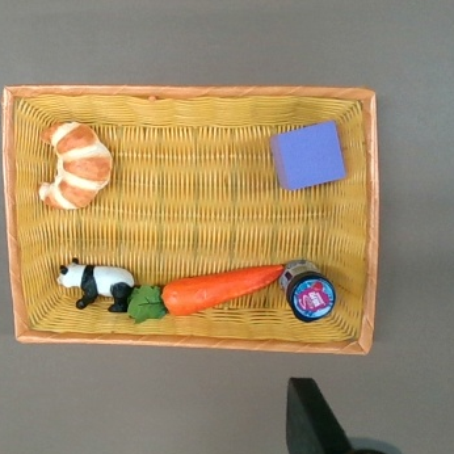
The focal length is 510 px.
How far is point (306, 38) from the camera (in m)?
0.58
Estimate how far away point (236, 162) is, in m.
0.59
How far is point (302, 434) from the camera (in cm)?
13.2
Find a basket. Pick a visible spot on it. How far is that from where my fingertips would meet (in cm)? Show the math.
Where the fingertips would meet: at (137, 407), depth: about 16.4 cm
Basket: at (193, 204), depth: about 60.3 cm
Forward = object depth - fingertip depth = 60.3 - 16.4 = 43.9 cm
Right of the fingertips: about 3.9 cm
Down from the fingertips: about -7.6 cm
Total distance = sqrt(forward^2 + right^2 + down^2) = sqrt(43.9^2 + 3.9^2 + (-7.6)^2) = 44.7 cm
